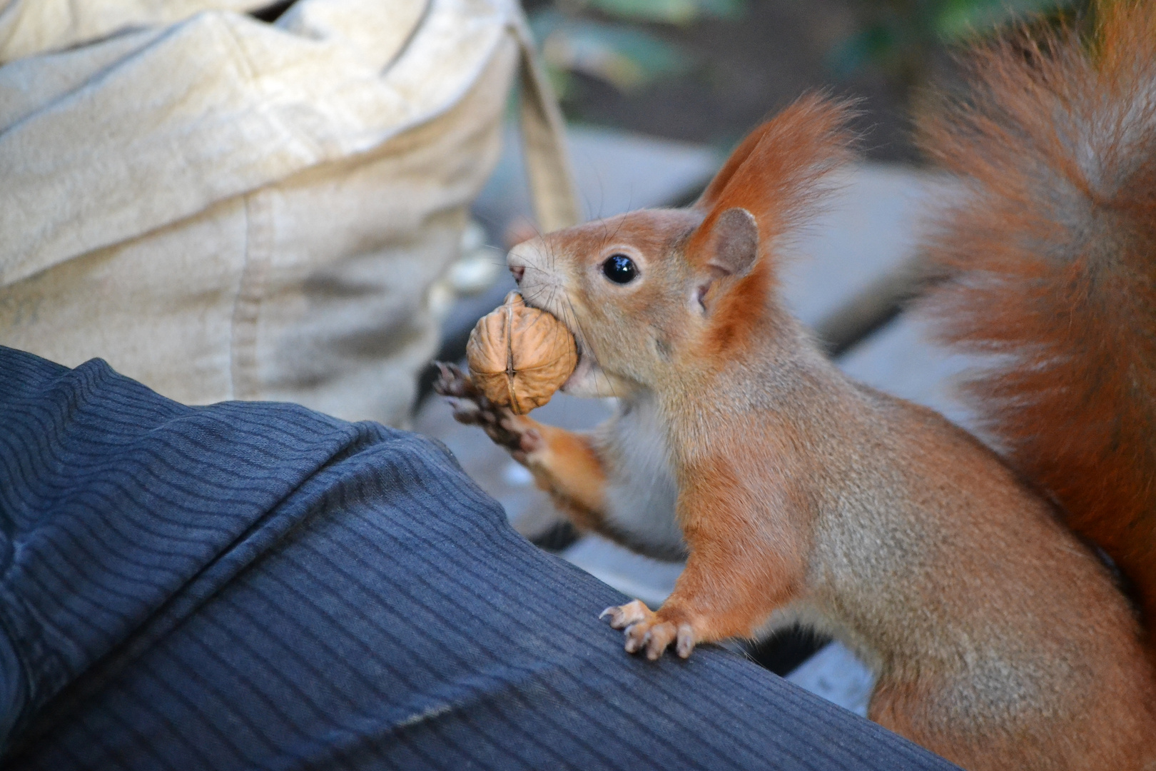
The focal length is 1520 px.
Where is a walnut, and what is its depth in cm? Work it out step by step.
Position in the image: (520, 355)
Edge pixels: (506, 295), (538, 406)
Apparent size = √((538 − 506)² + (406 − 295)²) = 116 px
Physical size ≈ 3.4 cm
Depth = focal length × physical size / apparent size = 1520 × 3.4 / 116 = 44.6 cm
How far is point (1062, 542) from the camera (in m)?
0.43
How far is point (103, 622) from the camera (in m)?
0.33
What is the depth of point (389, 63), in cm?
51.4
